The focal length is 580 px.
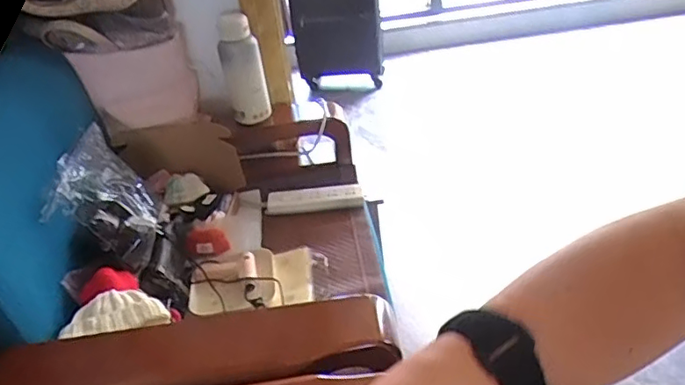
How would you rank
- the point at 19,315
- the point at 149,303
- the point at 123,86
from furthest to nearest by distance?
the point at 123,86 > the point at 149,303 > the point at 19,315

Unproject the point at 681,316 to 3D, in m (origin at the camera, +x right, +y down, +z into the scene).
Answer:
(0.166, 0.061, 0.282)

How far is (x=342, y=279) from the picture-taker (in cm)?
110.7

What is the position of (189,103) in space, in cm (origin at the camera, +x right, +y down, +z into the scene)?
(-34.0, -19.8, 128.1)

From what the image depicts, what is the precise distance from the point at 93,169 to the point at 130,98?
0.31m

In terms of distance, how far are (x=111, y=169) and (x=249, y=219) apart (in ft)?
0.99

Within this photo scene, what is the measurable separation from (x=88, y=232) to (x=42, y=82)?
0.30m

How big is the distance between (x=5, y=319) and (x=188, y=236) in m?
0.43

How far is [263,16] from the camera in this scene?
129.8 centimetres

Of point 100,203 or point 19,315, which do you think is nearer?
point 19,315

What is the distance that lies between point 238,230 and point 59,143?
378 millimetres

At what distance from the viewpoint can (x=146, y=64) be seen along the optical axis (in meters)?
1.23

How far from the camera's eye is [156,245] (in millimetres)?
1087

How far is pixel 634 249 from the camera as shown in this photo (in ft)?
0.93

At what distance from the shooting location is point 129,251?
1002 millimetres

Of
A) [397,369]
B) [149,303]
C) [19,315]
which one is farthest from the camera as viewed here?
[149,303]

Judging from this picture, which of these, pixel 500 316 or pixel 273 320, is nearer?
pixel 500 316

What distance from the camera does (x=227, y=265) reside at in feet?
3.67

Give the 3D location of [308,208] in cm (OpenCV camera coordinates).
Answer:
(-7.6, 3.6, 129.1)

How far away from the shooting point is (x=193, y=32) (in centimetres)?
130.6

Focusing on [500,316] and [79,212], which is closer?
[500,316]

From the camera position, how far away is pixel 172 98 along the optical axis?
50.32 inches

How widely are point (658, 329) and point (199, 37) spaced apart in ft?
3.97
